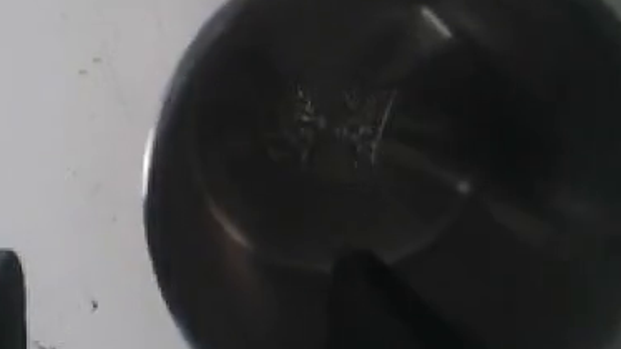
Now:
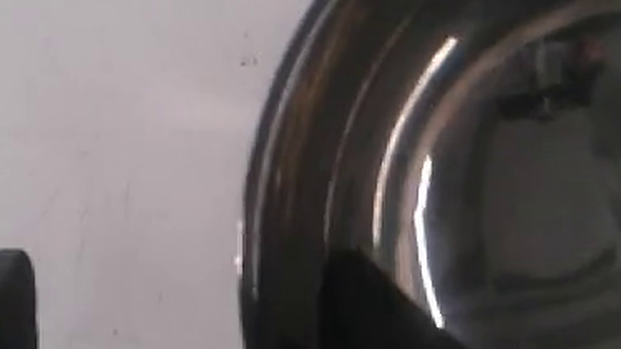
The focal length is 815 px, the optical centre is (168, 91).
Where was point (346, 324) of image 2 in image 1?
on the gripper
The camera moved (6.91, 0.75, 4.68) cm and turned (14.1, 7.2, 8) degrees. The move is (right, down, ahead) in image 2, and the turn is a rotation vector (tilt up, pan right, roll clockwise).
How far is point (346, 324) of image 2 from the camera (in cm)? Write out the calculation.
In image 1: it moves with the camera, so can't triangulate
Depth ≈ 10.2 cm
